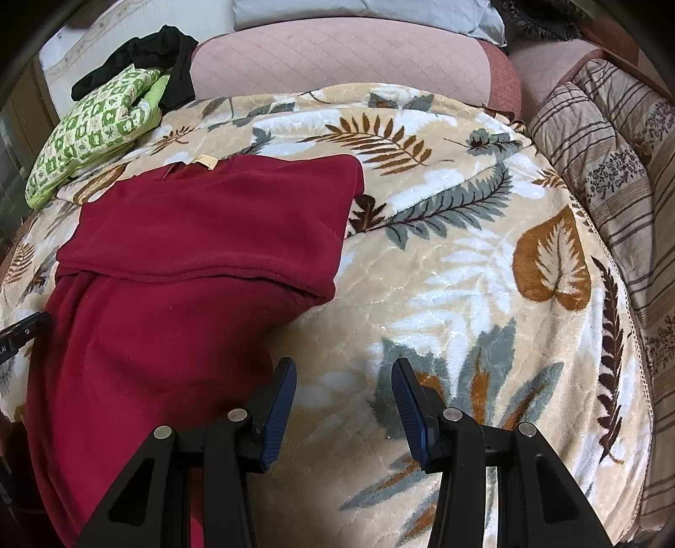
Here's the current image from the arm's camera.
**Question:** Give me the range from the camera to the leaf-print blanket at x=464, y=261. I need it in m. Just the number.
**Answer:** 0.201

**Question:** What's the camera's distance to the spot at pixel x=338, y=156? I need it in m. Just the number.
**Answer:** 0.213

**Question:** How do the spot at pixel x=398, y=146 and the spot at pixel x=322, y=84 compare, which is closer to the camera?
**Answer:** spot at pixel x=398, y=146

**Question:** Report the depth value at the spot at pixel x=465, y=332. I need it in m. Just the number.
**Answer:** 0.170

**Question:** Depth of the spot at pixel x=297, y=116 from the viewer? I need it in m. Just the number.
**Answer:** 0.309

